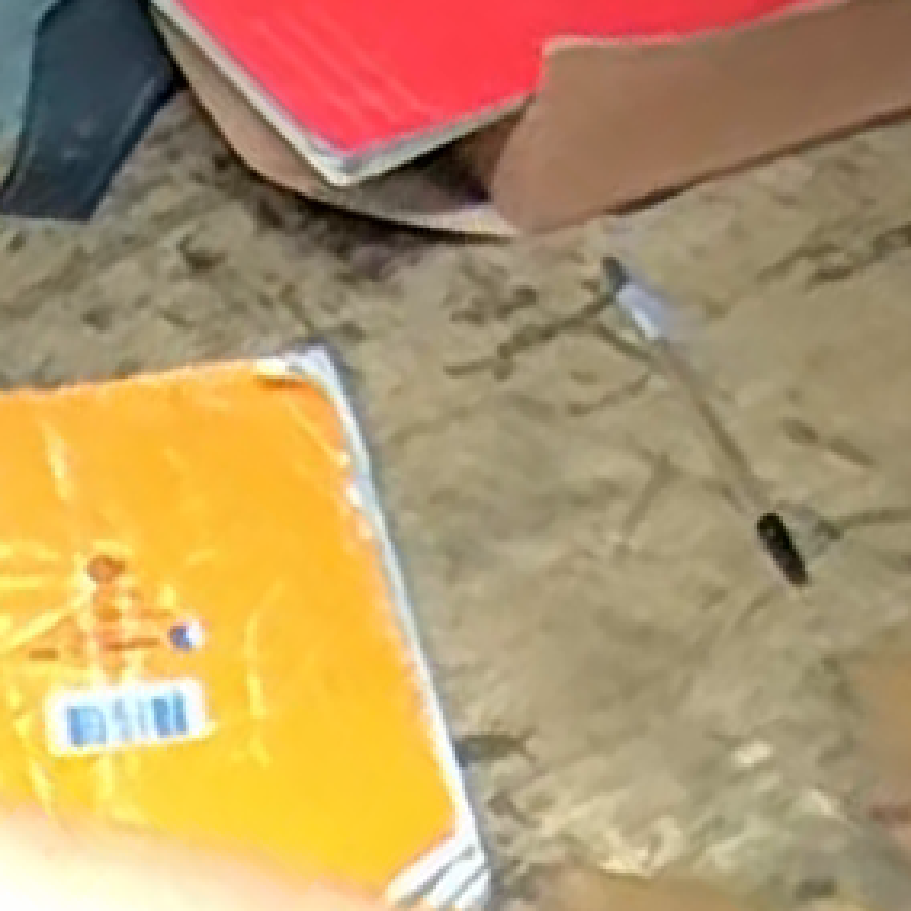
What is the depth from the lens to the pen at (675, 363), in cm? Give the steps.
Opposite edges: (606, 254), (809, 584)
Physical span parallel to the image plane: about 11.2 cm
Apparent span = sqrt((809 - 606)^2 + (584 - 254)^2) = 387 px
Focal length: about 2300 px
Distance from the camera = focal length * physical span / apparent span = 2300 * 11.2 / 387 = 66.6 cm
